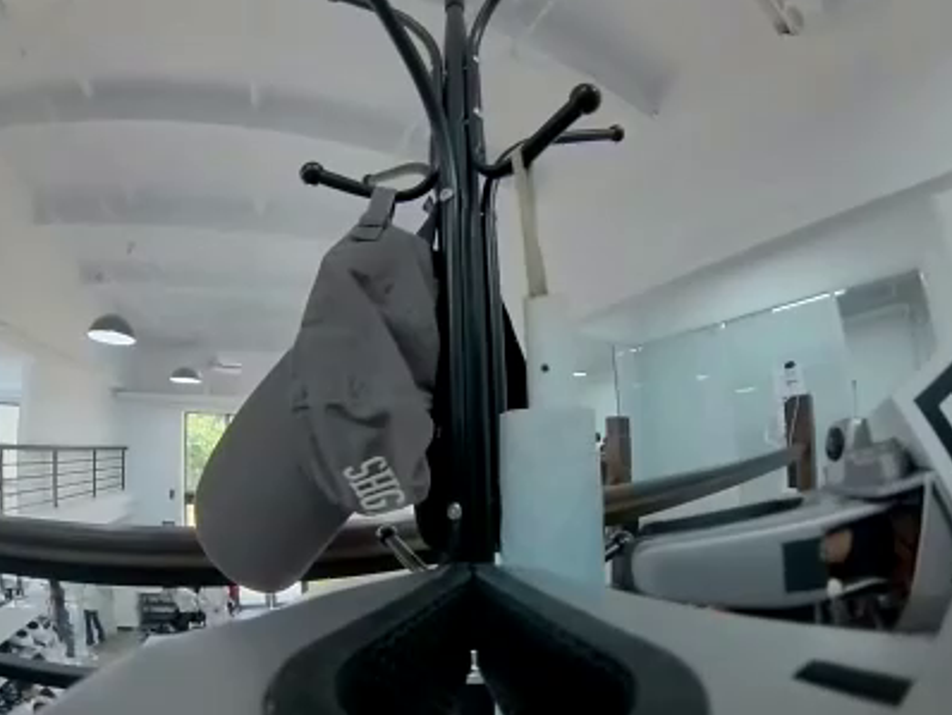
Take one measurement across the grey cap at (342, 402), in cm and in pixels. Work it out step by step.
Real span ≈ 9.8 cm
Endpoints: (275, 363), (426, 451)
Span in pixels = √((426 − 275)² + (451 − 363)²) = 175 px
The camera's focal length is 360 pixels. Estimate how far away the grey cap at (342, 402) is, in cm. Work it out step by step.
Distance = focal length × real span / span in pixels = 360 × 9.8 / 175 = 20.2 cm
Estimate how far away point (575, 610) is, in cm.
7.1
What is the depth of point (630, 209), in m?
2.554
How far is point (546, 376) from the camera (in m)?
0.217
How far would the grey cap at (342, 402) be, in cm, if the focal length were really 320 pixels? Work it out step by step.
Distance = focal length × real span / span in pixels = 320 × 9.8 / 175 = 17.9 cm
